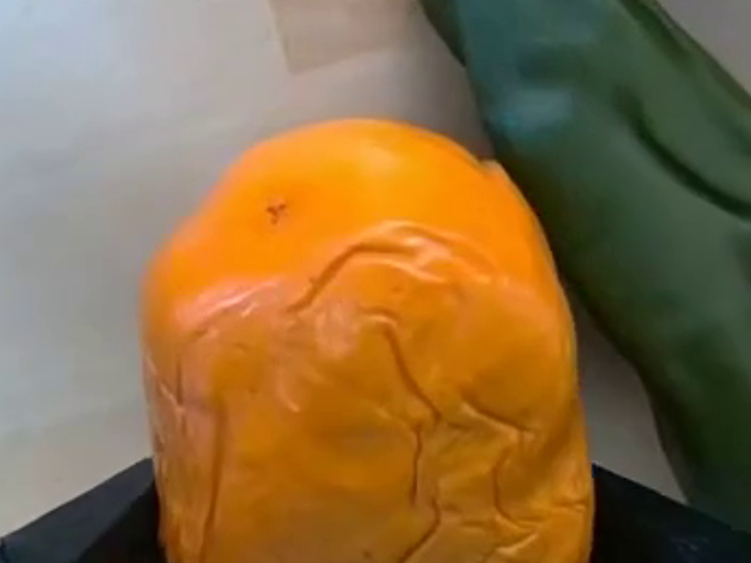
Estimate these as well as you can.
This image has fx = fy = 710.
Give me the in-plane correction for aiming the gripper at the green pepper near <697, 230>. Report lengths in cm.
right 3.5, then up 4.3
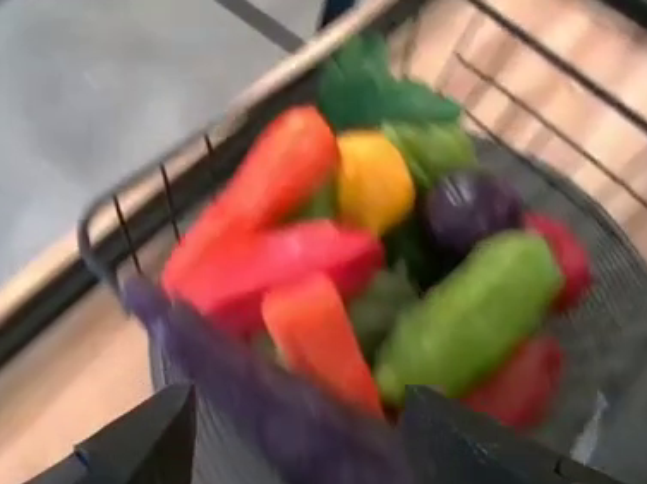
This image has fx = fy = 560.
Give me the in-plane correction for aiming the gripper at the purple eggplant near <472, 208>. Report lengths in cm.
right 10.9, then up 0.5
